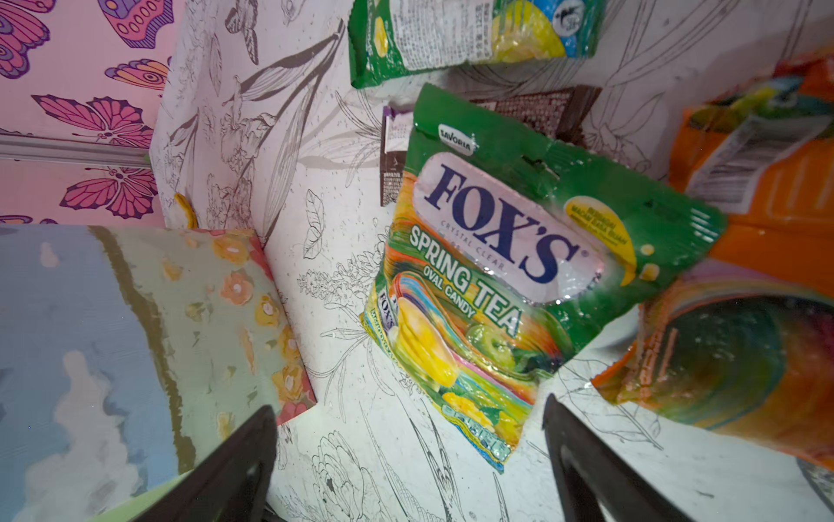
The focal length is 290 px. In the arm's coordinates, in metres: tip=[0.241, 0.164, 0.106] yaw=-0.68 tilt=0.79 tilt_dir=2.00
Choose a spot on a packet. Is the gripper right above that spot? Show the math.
Packet: at (534, 238)
Where the gripper would land: (485, 358)
Offset right in the image ≈ 0.017 m
Offset up in the image ≈ 0.052 m
Image right, in the arm's axes = (cos(yaw), sin(yaw)) = (cos(-0.68), sin(-0.68)) = (0.778, -0.629)
Image up, in the arm's axes = (-sin(yaw), cos(yaw)) = (0.629, 0.778)
Move = offset right × image right + offset up × image up = 0.017 × (0.778, -0.629) + 0.052 × (0.629, 0.778) = (0.046, 0.030) m
New position = tip + move = (0.241, 0.164) + (0.046, 0.030) = (0.287, 0.194) m
Length of the move = √(0.046² + 0.030²) = 0.055 m
Lined up (within 0.02 m)? 0.055 ≥ 0.02, so no
